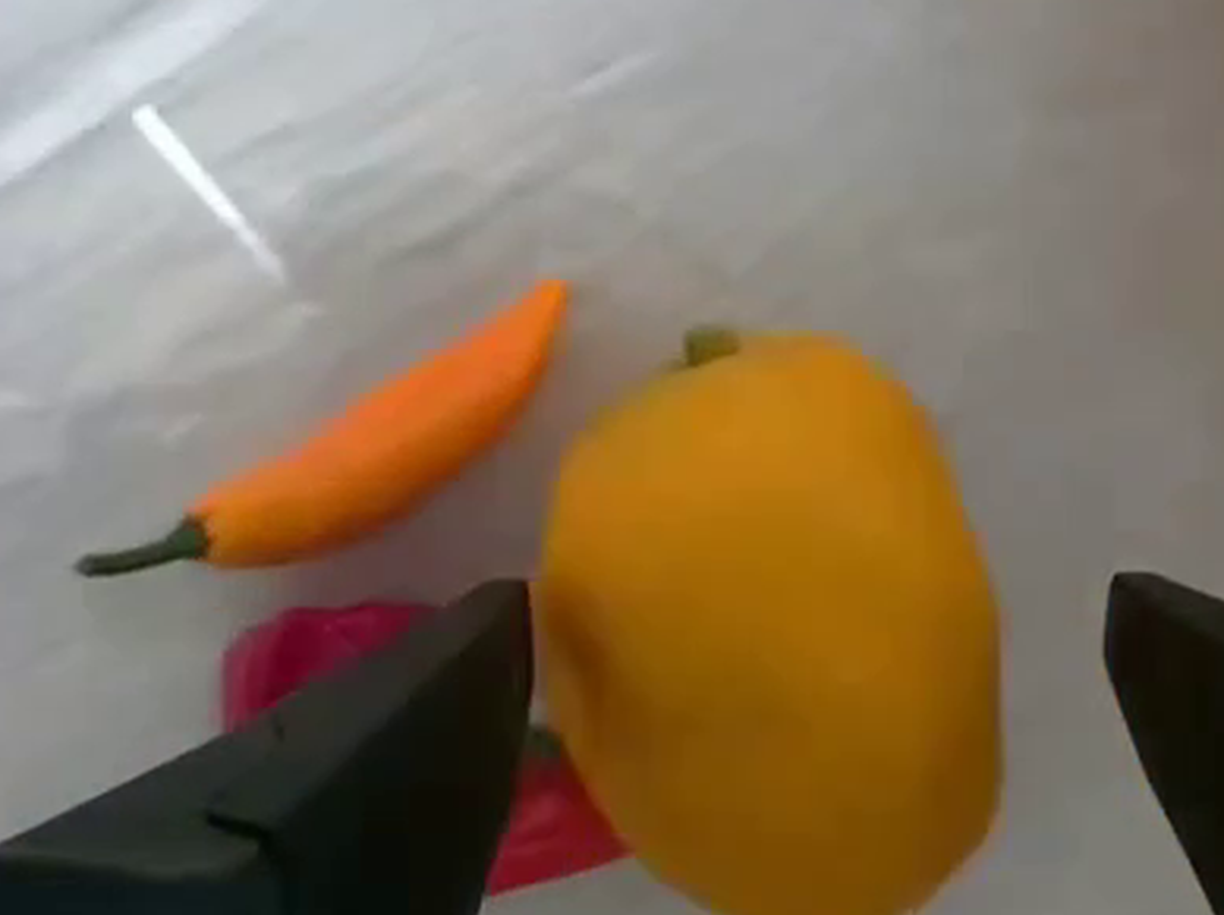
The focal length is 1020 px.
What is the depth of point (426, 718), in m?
0.081
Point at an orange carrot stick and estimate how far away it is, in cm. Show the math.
Location: (347, 460)
Opposite edges: (321, 425), (383, 527)
Apparent size = √((383 − 321)² + (527 − 425)²) = 119 px
Actual size ≈ 1.5 cm
Distance from the camera = focal length × actual size / apparent size = 1020 × 1.5 / 119 = 12.9 cm
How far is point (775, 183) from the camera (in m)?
0.147
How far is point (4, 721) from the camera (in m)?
0.128
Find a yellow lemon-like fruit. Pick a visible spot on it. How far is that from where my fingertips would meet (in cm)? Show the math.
Where the fingertips would meet: at (814, 632), depth ≈ 11.0 cm
Yellow lemon-like fruit: at (775, 633), depth ≈ 9.5 cm
Ahead = object depth − fingertip depth = 9.5 − 11.0 = -1.5 cm
Right of the fingertips ≈ -0.5 cm
Down from the fingertips ≈ -0.2 cm
Total distance = √(ahead² + right² + down²) = √((-1.5)² + (-0.5)² + (-0.2)²) = 1.6 cm
